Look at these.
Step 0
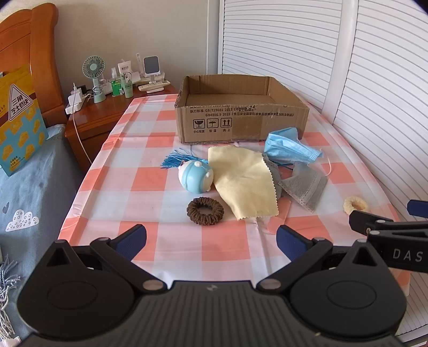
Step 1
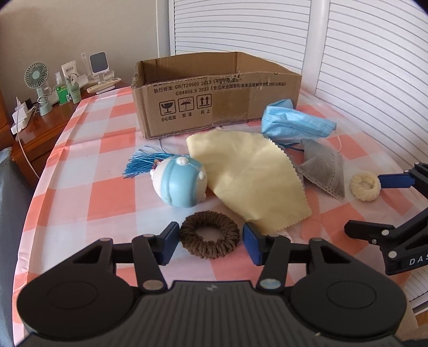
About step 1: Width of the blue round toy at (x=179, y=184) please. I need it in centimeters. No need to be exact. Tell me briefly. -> I'd estimate 5 centimetres.
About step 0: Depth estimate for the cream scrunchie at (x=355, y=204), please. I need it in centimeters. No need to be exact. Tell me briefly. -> Its depth is about 25 centimetres.
